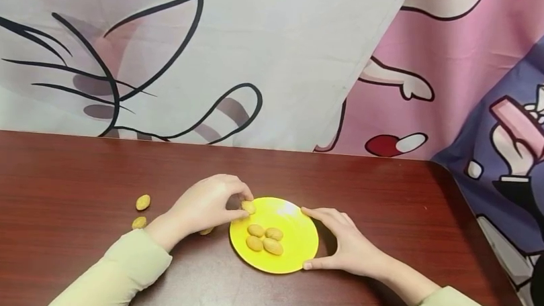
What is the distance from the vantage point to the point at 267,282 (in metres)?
0.476

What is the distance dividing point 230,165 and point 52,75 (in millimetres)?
363

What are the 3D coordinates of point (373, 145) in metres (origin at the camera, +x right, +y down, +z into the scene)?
(0.206, -0.015, 0.705)

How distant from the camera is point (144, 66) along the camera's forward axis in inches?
18.99

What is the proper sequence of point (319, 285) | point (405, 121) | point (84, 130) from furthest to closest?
point (405, 121) > point (84, 130) > point (319, 285)

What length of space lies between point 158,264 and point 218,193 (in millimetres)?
136

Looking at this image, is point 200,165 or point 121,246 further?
point 200,165

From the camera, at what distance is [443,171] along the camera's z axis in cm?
74.7

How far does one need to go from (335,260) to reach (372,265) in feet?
0.168

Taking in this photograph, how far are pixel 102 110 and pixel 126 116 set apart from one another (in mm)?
45

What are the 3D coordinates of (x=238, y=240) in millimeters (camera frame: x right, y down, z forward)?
(-55, 160, 505)

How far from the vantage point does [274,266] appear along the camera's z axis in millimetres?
492

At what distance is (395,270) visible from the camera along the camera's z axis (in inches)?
17.85

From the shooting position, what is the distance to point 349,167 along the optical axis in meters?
0.714

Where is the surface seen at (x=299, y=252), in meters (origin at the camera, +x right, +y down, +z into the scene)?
(0.044, 0.180, 0.514)

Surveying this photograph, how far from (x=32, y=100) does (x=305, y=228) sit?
1.775 feet

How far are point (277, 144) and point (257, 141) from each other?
42 millimetres

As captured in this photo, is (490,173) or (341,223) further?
(490,173)

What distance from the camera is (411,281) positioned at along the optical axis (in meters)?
0.439

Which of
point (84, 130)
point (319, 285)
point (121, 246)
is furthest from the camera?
point (84, 130)

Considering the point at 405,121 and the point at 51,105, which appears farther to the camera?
the point at 405,121

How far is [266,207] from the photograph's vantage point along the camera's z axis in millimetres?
552

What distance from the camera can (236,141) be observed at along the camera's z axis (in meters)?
0.655
